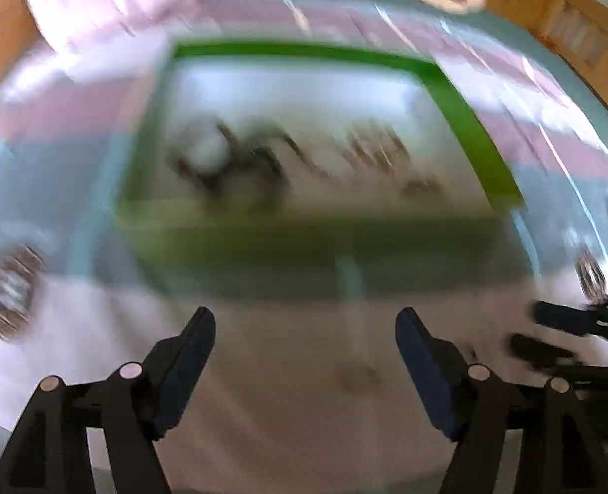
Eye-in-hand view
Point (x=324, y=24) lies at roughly 42 cm from the camera.
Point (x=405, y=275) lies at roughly 23 cm from the camera.
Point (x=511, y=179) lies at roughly 20 cm from the camera.
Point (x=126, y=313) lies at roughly 18 cm from the camera.
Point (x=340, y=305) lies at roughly 21 cm from the camera.
